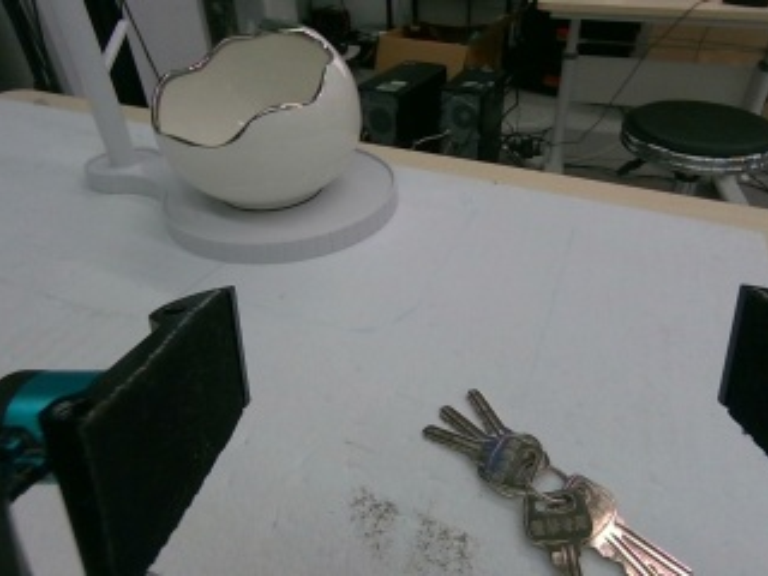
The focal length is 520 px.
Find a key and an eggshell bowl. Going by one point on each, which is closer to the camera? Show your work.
Key: at (555, 510), depth: about 19.4 cm
Eggshell bowl: at (277, 164), depth: about 31.2 cm
Depths: 19.4 < 31.2
Closer: key
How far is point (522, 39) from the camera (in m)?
2.583
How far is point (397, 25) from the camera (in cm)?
323.5
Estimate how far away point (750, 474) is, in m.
0.212
